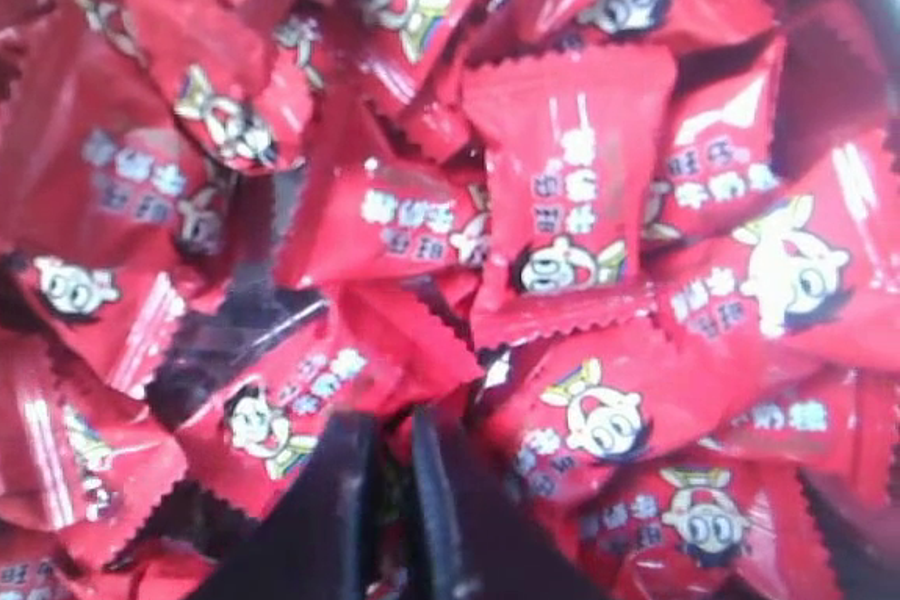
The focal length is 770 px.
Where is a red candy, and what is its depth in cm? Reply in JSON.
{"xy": [572, 169], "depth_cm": 10.5}
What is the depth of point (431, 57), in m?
0.101
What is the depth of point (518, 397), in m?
0.117
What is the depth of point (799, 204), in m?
0.102
